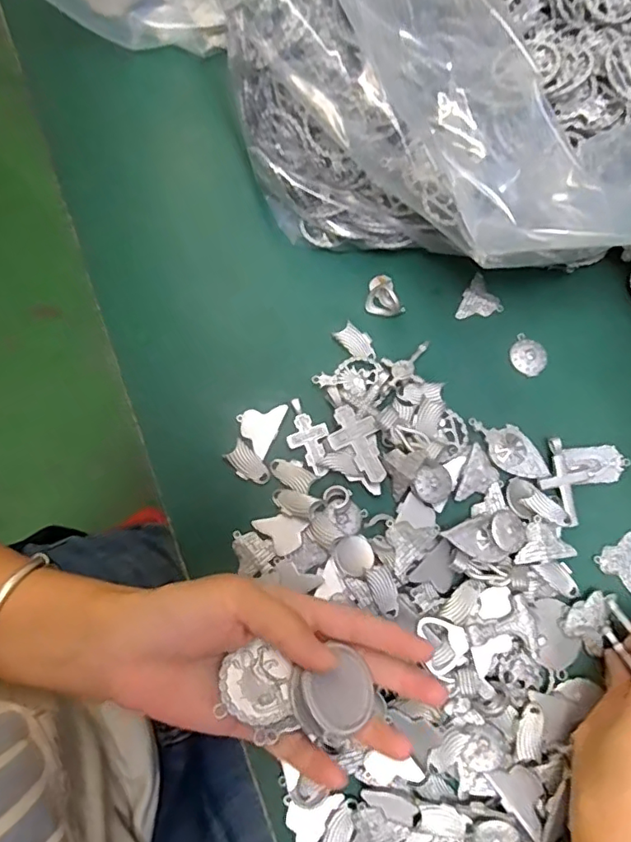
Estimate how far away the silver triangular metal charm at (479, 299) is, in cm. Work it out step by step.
Edge pixels: (456, 310), (503, 310)
Physical size: about 3.1 cm
Size in pixels = 503 - 456 = 47 px
Focal length: about 560 px
Distance from the camera = focal length * physical size / size in pixels = 560 * 3.1 / 47 = 36.9 cm
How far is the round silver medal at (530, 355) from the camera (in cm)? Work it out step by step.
Edge pixels: (510, 347), (545, 368)
Physical size: about 2.6 cm
Size in pixels = sqrt((545 - 510)^2 + (368 - 347)^2) = 41 px
Distance from the camera = focal length * physical size / size in pixels = 560 * 2.6 / 41 = 35.5 cm
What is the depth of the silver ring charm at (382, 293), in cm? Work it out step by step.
Edge pixels: (384, 274), (384, 317)
Physical size: about 2.8 cm
Size in pixels = 317 - 274 = 43 px
Distance from the camera = focal length * physical size / size in pixels = 560 * 2.8 / 43 = 36.5 cm
